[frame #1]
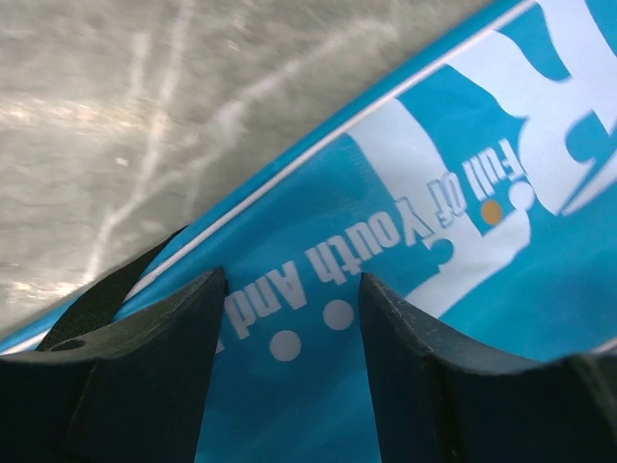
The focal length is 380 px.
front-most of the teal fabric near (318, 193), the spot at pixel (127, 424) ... The spot at pixel (127, 424)
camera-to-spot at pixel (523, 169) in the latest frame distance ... 18 cm
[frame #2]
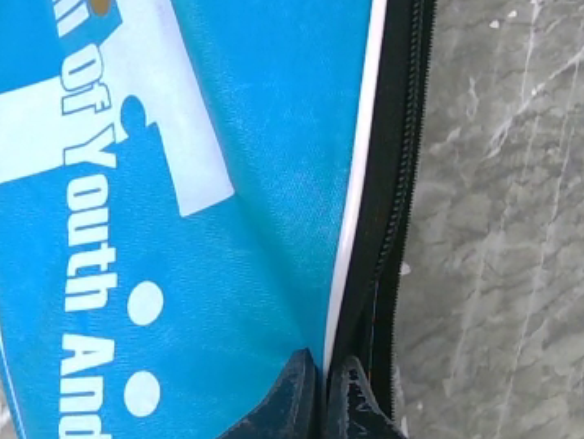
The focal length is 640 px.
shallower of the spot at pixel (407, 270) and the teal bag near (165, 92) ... The teal bag near (165, 92)
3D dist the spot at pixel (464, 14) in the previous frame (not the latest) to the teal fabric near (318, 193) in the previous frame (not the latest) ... 12 cm
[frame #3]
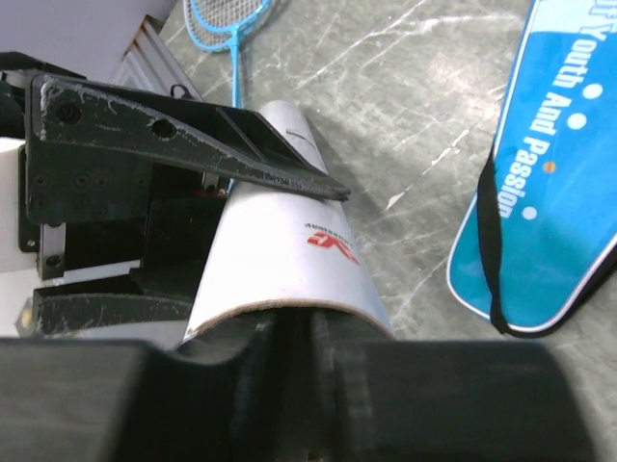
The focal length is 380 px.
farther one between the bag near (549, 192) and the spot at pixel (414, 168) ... The spot at pixel (414, 168)
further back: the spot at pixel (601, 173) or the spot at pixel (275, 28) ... The spot at pixel (275, 28)
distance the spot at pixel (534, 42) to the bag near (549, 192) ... 13 cm
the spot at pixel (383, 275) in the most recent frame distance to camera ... 40 cm
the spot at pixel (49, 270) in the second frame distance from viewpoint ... 22 cm
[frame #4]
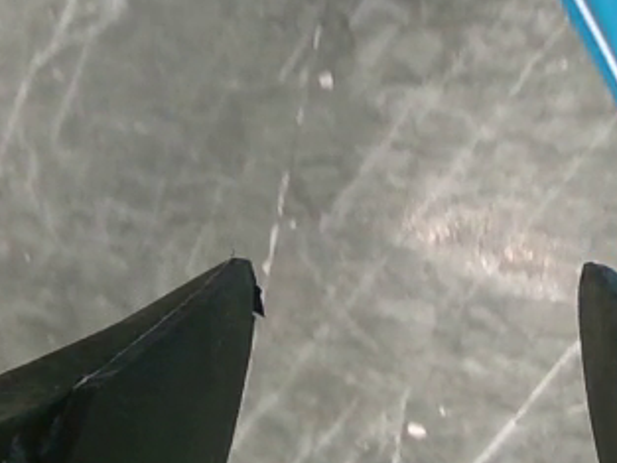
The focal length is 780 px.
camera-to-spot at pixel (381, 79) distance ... 29 cm
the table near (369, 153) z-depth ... 30 cm
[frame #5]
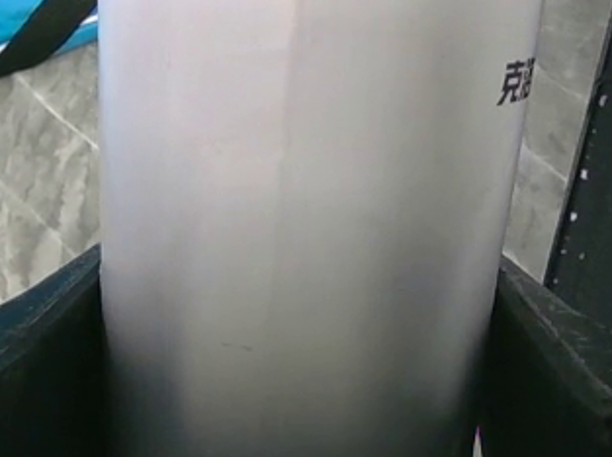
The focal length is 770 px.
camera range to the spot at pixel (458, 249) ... 10 cm
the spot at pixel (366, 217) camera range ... 9 cm
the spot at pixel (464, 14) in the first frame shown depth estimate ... 19 cm
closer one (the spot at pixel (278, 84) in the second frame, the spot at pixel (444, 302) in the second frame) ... The spot at pixel (278, 84) in the second frame
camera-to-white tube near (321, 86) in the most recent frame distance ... 8 cm
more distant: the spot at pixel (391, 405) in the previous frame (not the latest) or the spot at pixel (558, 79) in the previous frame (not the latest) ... The spot at pixel (391, 405) in the previous frame (not the latest)
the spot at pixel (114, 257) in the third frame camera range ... 20 cm
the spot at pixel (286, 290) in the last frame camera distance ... 9 cm
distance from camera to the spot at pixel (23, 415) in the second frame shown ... 22 cm
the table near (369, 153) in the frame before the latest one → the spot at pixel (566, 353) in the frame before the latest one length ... 11 cm
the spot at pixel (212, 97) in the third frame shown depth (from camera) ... 56 cm
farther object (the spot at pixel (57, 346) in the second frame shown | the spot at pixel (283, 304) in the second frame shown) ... The spot at pixel (57, 346) in the second frame shown
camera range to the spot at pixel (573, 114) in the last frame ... 35 cm
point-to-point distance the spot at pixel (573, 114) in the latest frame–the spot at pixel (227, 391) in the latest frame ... 29 cm
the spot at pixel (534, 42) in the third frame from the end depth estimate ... 32 cm
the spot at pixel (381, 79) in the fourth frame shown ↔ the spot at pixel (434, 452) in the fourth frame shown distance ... 15 cm
